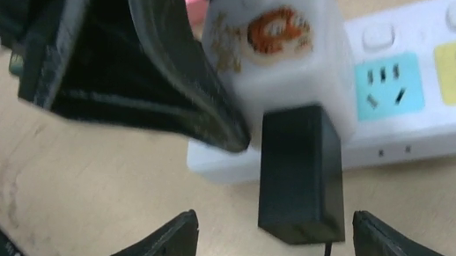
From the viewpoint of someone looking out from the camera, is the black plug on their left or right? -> right
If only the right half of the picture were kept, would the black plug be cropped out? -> no
